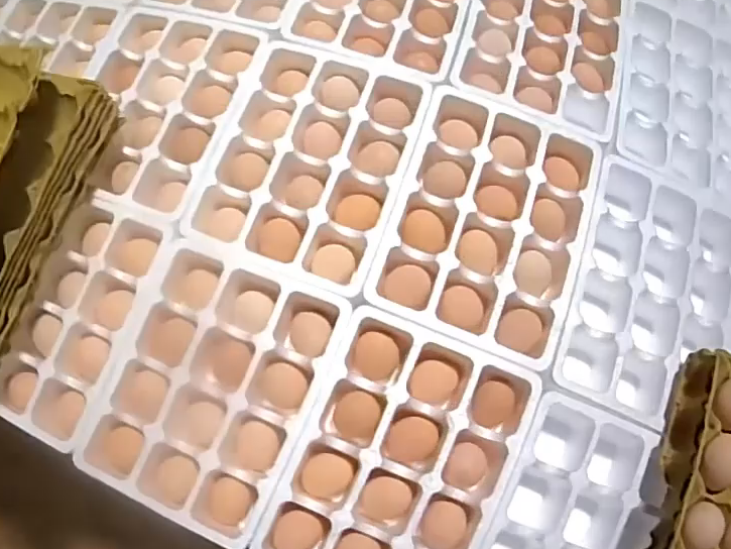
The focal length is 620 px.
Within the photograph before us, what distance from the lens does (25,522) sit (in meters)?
1.25

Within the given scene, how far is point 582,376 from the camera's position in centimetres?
57.2

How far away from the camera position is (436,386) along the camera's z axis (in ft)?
1.89

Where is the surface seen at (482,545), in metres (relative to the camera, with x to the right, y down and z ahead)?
(0.111, 0.224, 0.489)

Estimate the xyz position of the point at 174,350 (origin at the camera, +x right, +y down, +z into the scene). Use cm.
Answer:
(-18.0, 7.2, 56.4)

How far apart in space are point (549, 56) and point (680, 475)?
0.44 metres

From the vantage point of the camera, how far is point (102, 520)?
4.191 ft

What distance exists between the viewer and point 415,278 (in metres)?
0.58

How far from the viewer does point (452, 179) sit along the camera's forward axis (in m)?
0.61

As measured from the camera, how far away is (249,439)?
0.56 meters

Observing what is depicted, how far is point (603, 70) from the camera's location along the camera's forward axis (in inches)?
25.71

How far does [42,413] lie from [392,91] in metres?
0.49

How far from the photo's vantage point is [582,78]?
25.10 inches

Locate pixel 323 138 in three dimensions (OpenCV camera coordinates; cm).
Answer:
(-3.9, -14.0, 63.0)
